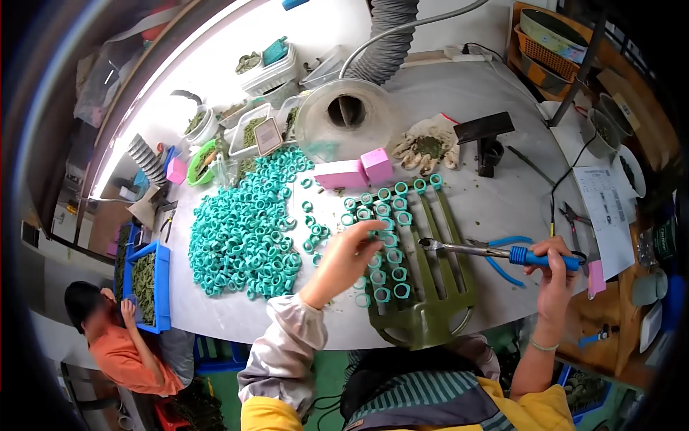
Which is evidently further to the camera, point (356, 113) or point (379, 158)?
point (356, 113)

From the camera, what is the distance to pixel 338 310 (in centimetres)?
43.9

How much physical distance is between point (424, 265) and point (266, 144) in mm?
529

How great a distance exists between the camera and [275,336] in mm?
289

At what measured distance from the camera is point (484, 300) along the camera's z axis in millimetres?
344

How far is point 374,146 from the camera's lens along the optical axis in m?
0.490

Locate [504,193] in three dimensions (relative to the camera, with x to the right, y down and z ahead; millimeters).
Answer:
(332, -71, 404)

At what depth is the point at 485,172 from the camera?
0.424 m

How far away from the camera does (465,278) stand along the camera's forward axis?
36.1 cm

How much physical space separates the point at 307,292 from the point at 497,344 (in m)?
1.173

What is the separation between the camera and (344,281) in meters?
0.307

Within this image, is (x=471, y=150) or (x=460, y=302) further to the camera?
(x=471, y=150)

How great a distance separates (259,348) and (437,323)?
0.300 m

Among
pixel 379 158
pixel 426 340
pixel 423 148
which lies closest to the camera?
pixel 426 340

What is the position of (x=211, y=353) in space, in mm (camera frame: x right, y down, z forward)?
(-1123, 996, 1247)

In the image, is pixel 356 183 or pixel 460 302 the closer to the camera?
pixel 460 302

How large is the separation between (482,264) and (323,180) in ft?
1.274

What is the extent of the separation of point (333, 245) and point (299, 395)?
25.2 cm

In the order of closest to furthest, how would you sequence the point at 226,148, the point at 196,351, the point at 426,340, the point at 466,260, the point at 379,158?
the point at 426,340, the point at 466,260, the point at 379,158, the point at 226,148, the point at 196,351

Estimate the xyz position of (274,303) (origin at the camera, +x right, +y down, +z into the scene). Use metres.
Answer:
(-0.123, 0.118, 0.307)

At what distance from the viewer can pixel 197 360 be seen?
0.854 meters

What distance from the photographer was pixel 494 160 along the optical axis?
1.411 feet

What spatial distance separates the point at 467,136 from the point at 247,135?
0.710m
